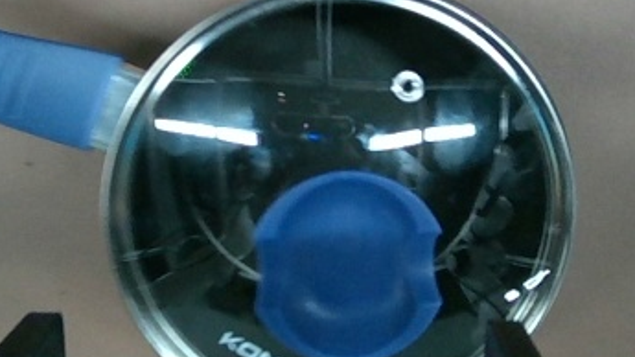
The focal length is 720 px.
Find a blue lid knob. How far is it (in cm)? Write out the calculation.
Position in the image: (348, 295)
Edge pixels: (260, 268), (433, 268)
Apparent size = 433 - 260 = 173 px
Actual size ~ 5.3 cm
Depth = focal length * actual size / apparent size = 720 * 5.3 / 173 = 22.1 cm
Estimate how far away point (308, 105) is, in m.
0.276
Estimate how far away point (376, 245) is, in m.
0.219
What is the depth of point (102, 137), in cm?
26.5
